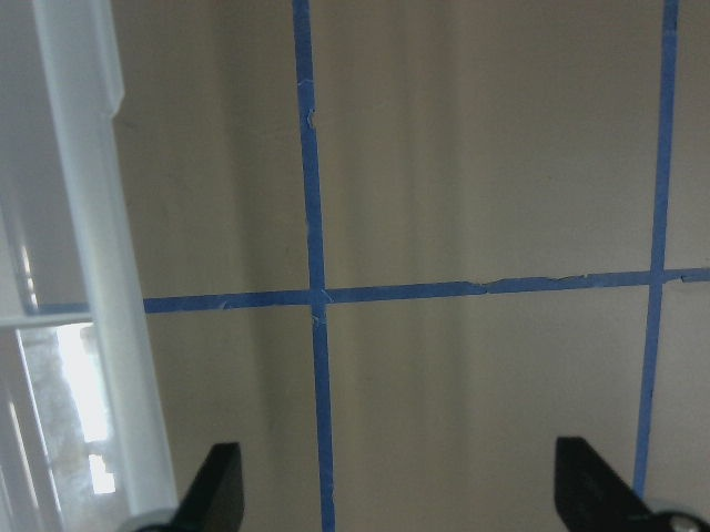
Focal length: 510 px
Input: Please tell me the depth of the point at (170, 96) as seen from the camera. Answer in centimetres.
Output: Looks like 30.8 cm.
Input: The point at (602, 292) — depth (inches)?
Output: Maybe 14.1 in.
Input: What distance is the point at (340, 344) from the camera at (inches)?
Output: About 13.7 in from the camera.
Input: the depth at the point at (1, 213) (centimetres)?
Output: 31.2 cm from the camera.
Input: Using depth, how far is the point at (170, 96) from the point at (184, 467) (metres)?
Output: About 0.248 m, straight-line.
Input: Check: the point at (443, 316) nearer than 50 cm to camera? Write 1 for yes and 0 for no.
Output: 1
